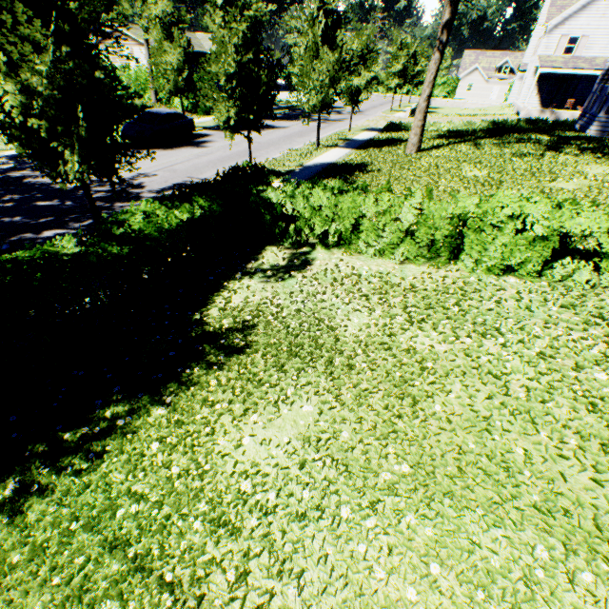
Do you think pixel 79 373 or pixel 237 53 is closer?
pixel 79 373

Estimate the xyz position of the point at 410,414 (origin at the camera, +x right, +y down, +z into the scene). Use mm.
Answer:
(1405, 1455, 4031)

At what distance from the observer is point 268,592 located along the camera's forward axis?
2705 millimetres

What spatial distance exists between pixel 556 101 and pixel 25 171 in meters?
47.1

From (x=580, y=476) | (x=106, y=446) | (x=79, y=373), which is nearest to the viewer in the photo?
(x=580, y=476)

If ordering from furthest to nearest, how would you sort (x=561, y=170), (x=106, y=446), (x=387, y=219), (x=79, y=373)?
1. (x=561, y=170)
2. (x=387, y=219)
3. (x=79, y=373)
4. (x=106, y=446)

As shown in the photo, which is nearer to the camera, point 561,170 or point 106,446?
point 106,446

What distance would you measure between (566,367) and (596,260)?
3.03 m

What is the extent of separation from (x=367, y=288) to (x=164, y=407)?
4352 mm

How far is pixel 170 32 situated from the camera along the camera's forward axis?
1923 cm

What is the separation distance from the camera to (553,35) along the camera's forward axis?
3055cm

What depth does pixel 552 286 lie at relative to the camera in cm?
620

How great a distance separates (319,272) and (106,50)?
19.6ft

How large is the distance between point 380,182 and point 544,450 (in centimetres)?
1207

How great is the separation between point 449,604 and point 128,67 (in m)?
42.9

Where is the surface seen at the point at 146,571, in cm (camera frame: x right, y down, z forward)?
(-148, 250, 285)

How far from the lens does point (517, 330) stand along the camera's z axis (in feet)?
17.2

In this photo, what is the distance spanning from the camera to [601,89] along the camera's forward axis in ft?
67.6

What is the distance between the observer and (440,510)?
3.13 meters

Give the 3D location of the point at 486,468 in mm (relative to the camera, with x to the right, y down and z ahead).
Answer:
(2027, 1826, 3387)

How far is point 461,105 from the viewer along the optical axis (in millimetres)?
46000

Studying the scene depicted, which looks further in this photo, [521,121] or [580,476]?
[521,121]

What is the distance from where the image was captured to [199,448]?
3.86m
